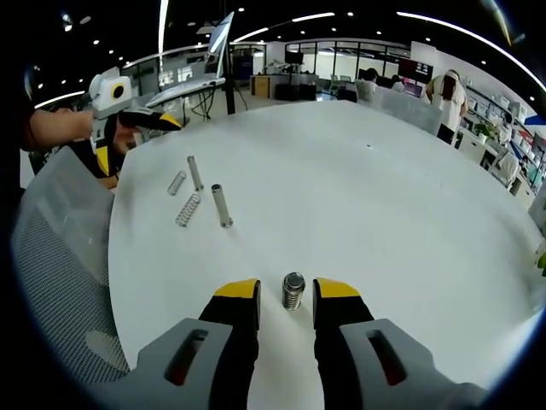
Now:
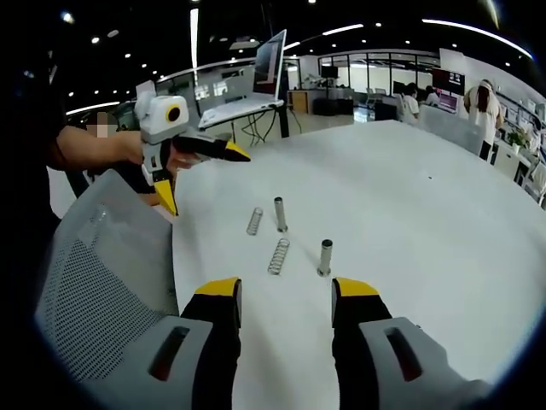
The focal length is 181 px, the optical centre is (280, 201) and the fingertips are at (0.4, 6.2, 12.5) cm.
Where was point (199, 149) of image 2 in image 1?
[139, 122]
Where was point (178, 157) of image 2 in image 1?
[123, 132]
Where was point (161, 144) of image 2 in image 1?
[107, 119]
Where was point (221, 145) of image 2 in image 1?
[156, 117]
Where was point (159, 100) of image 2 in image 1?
[108, 80]
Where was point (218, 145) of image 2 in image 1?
[154, 117]
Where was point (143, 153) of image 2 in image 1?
[92, 127]
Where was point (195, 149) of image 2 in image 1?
[136, 122]
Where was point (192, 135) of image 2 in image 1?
[134, 110]
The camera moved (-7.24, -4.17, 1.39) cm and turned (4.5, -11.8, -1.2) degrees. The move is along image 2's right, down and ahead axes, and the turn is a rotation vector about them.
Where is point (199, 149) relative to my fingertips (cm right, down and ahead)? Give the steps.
Same point in image 1: (139, 122)
Lens distortion: too large to triangulate
Estimated depth ≈ 25.3 cm
Right of the camera ≈ -12.6 cm
Down from the camera ≈ -7.9 cm
Offset = (right, down, depth) − fingertips = (-12.6, -7.9, 25.3) − (0.4, 6.2, 12.5) = (-13.0, -14.1, 12.8) cm
Between the fingers? no
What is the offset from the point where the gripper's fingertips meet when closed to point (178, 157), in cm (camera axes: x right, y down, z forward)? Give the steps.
Same point in image 1: (123, 132)
Lens distortion: too large to triangulate
Estimated depth ≈ 25.8 cm
Right of the camera ≈ -16.7 cm
Down from the camera ≈ -7.2 cm
Offset = (right, down, depth) − fingertips = (-16.7, -7.2, 25.8) − (0.4, 6.2, 12.5) = (-17.1, -13.4, 13.3) cm
Between the fingers? no
